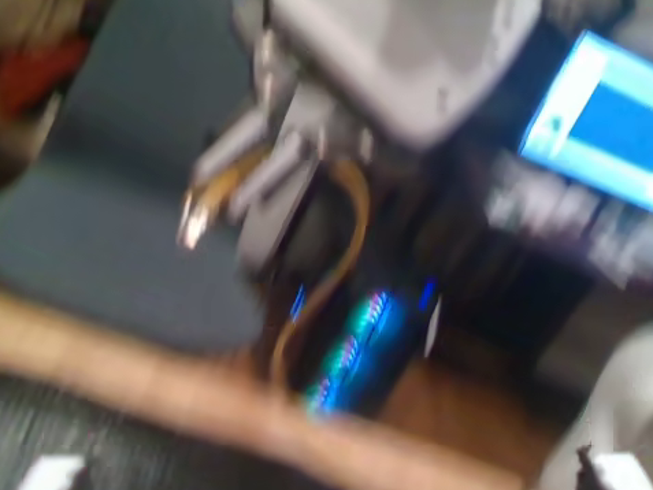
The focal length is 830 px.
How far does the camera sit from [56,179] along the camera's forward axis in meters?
1.627

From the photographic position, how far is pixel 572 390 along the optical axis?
9.344ft

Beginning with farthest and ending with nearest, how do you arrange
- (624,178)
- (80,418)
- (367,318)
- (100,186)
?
1. (624,178)
2. (367,318)
3. (100,186)
4. (80,418)

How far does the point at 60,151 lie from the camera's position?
5.435 ft

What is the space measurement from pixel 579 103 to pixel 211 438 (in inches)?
67.87

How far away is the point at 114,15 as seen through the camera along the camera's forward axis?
60.29 inches

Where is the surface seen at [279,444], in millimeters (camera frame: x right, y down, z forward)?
(-46, 196, 824)

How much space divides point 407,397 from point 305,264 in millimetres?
491

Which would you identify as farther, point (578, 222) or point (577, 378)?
point (577, 378)

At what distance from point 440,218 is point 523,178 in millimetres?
472

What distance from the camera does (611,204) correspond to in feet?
7.301

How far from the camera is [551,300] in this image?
2676mm

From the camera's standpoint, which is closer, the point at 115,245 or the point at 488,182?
the point at 115,245

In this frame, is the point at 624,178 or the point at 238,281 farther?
the point at 624,178

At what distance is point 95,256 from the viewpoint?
145.5 cm

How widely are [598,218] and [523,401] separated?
2.835ft

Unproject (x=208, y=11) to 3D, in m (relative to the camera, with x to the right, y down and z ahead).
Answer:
(-0.211, -0.418, 1.516)

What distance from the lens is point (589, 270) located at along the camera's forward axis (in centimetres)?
178.5

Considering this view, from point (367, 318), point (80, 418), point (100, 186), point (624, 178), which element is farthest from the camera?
point (624, 178)

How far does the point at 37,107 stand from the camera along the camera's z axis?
1.841 m

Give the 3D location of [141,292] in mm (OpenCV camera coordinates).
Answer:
(-311, 80, 1418)

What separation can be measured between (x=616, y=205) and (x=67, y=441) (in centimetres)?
192.7

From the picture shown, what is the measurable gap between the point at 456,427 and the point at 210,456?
1.868 metres
